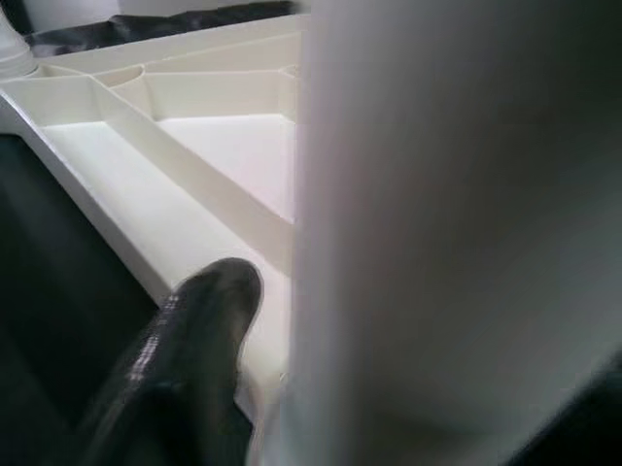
Query: Depth ordering question: the spot at pixel column 439, row 191 in front of the spot at pixel column 203, row 238 relative to the camera?
Result: yep
Query: How far off is the leg near column 458, row 233 from whoever took this picture?
Result: ~7.9 centimeters
Query: Which has the larger distance to the camera, the spot at pixel column 209, row 239 or the spot at pixel column 545, row 255?
Result: the spot at pixel column 209, row 239
Query: From the camera's point of view, is the spot at pixel column 557, row 117 more than 2 centimeters away?
Result: yep
Query: If I'm looking through this camera, how far away is the spot at pixel column 553, row 187?
Result: ~7.3 centimeters
Query: depth from camera for the spot at pixel column 431, row 21
Result: ~5.7 centimeters
